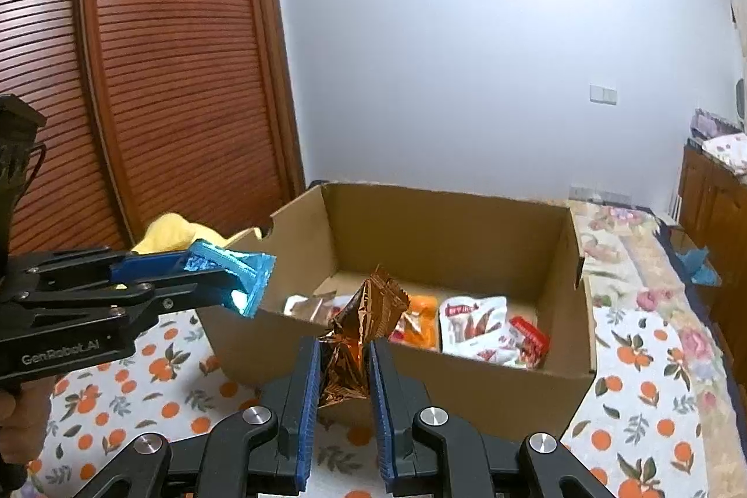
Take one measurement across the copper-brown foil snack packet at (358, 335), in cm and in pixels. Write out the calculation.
Physical size ≈ 5.6 cm
Opposite edges: (328, 404), (386, 273)
Apparent size = √((386 − 328)² + (404 − 273)²) = 143 px
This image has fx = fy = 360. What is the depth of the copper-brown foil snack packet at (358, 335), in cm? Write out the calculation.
Distance = focal length × physical size / apparent size = 360 × 5.6 / 143 = 14.1 cm
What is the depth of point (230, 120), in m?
1.113
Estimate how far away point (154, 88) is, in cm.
81.5
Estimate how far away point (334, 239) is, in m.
0.483
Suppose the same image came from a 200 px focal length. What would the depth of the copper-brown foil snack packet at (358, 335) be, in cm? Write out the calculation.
Distance = focal length × physical size / apparent size = 200 × 5.6 / 143 = 7.8 cm
